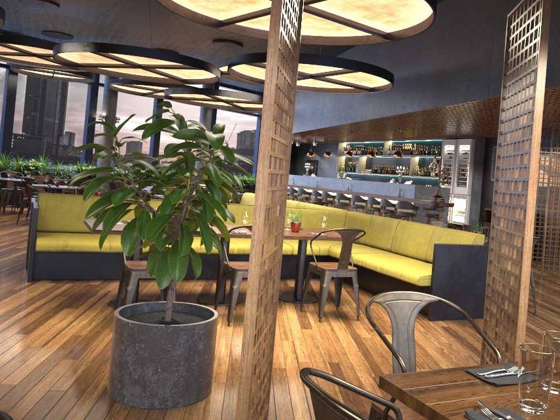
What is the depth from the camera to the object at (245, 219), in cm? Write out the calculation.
Edges: (245, 210), (245, 226)
Real size across the view ≈ 16.0 cm
Apparent size = 226 - 210 = 16 px
Focal length ≈ 580 px
Distance = focal length * real size / apparent size = 580 * 16.0 / 16 = 580.0 cm
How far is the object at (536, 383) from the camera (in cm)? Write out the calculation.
Edges: (537, 343), (535, 414)
Real size across the view ≈ 20.4 cm
Apparent size = sqrt((537 - 535)^2 + (414 - 343)^2) = 71 px
Distance = focal length * real size / apparent size = 580 * 20.4 / 71 = 166.6 cm
